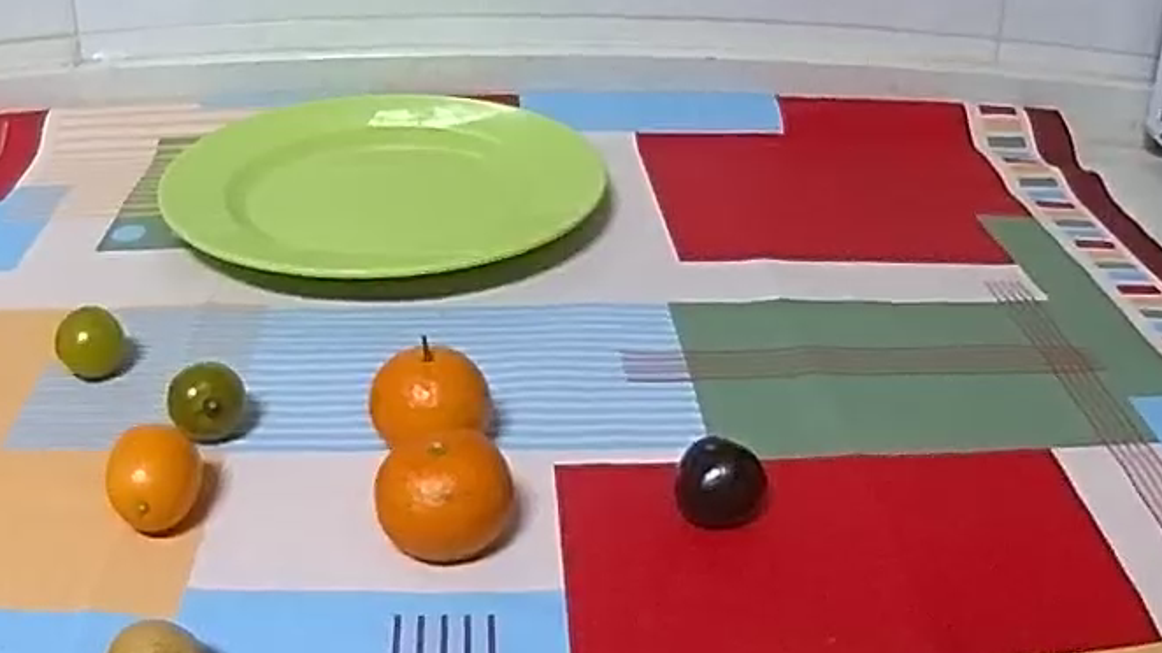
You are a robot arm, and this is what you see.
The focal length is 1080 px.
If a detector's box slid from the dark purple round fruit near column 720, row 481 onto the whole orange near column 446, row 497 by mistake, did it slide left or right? Left.
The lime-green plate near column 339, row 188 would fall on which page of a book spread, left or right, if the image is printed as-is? Left.
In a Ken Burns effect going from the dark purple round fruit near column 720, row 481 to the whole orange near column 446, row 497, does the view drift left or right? Left.
